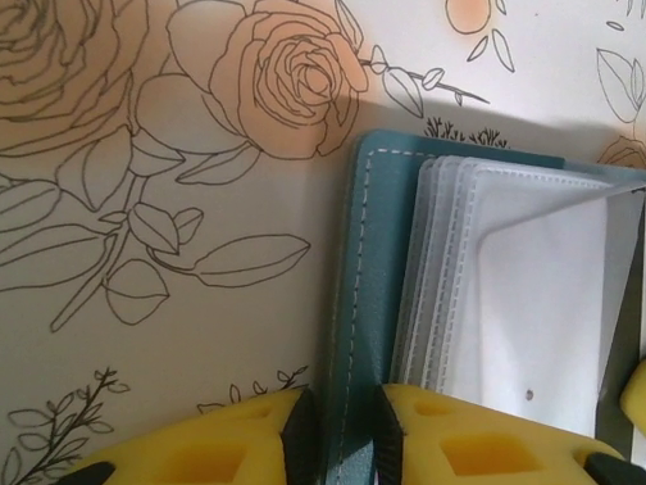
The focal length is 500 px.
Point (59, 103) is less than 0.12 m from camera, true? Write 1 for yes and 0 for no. 1
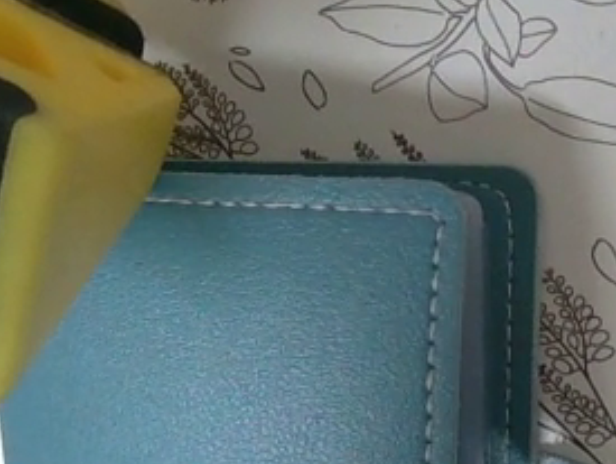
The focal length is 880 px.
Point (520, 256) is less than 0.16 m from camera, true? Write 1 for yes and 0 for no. 1
